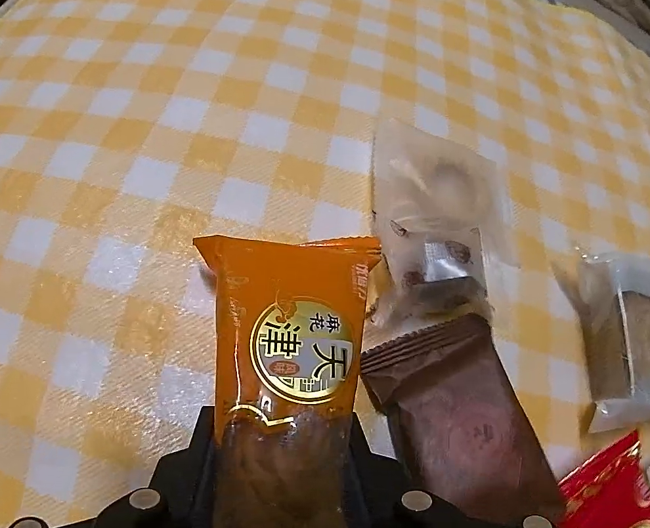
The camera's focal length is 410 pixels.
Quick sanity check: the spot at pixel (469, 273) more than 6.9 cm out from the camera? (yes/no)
yes
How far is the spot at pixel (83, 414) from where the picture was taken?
11.8 cm
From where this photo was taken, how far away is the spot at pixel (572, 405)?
14.7 cm
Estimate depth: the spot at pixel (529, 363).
15.2 cm
